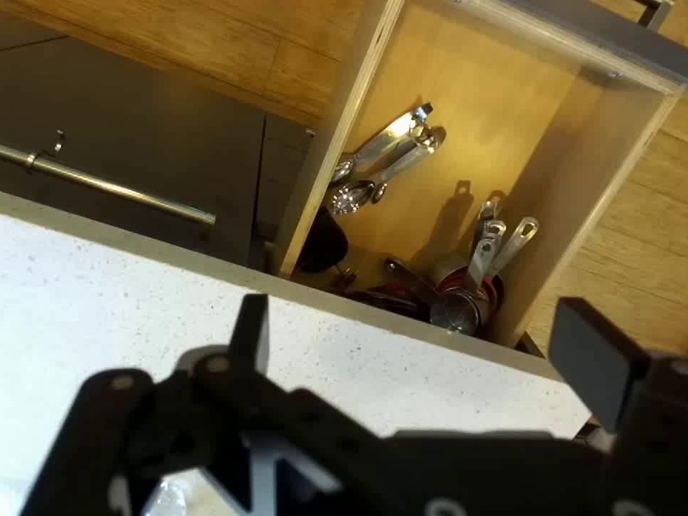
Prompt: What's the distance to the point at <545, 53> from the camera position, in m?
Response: approx. 0.521 m

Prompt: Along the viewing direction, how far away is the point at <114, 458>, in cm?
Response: approx. 8.4 cm

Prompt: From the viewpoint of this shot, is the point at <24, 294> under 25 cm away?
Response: no

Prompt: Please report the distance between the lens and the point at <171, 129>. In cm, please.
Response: approx. 75.8 cm

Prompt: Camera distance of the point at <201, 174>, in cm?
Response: approx. 64.5 cm

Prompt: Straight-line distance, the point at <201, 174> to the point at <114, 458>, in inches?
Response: approx. 23.4 in

